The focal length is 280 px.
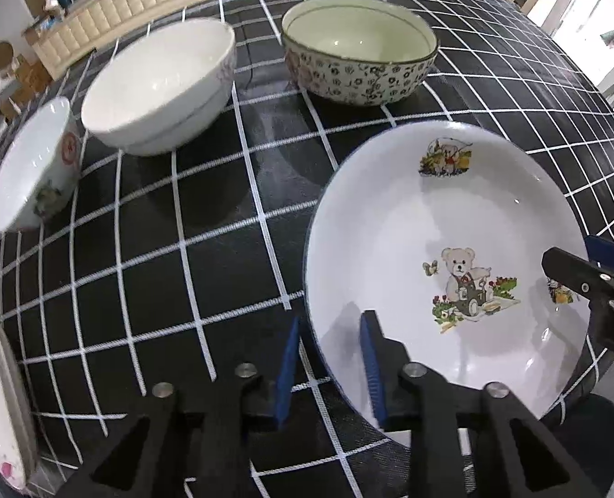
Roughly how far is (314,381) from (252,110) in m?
0.18

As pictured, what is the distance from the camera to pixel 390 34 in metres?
0.16

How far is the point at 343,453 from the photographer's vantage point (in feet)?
0.39

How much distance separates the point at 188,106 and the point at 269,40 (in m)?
0.15

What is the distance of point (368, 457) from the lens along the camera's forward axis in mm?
117

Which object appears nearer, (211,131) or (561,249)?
(561,249)

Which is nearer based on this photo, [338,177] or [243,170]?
[338,177]

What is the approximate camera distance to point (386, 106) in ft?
0.58

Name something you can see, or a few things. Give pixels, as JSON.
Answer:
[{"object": "floral-patterned bowl", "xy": [358, 58]}, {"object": "small white bowl", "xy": [34, 166]}]

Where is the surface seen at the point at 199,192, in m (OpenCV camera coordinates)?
(-0.067, -0.035, 0.162)

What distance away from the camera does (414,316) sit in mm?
132

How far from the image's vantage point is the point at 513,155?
0.427 ft

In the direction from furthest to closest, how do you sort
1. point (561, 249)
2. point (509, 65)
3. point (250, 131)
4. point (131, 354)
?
point (509, 65) > point (250, 131) > point (131, 354) > point (561, 249)

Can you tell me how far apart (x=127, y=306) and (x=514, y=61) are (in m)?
0.46

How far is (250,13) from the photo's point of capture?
227 millimetres

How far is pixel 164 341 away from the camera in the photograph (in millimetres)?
139

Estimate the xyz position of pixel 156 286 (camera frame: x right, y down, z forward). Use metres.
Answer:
(-0.090, 0.022, 0.147)

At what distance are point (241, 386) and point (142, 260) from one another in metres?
0.12
